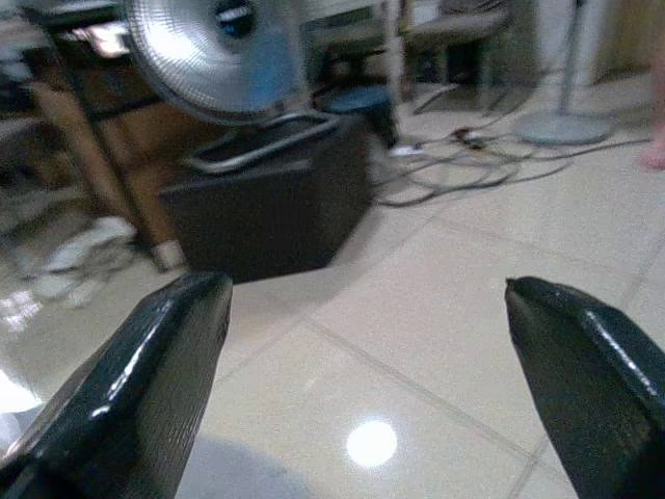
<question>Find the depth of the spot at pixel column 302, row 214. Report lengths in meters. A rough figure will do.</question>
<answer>0.98 m</answer>
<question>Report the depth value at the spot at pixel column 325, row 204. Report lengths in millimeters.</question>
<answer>1001 mm</answer>
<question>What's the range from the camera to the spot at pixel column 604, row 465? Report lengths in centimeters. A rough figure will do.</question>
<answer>7 cm</answer>
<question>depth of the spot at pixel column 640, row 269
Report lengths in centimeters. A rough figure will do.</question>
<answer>91 cm</answer>
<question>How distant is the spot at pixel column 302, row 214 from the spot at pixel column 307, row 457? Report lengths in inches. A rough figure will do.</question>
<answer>20 in</answer>
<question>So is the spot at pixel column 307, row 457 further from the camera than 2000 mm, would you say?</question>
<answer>nope</answer>
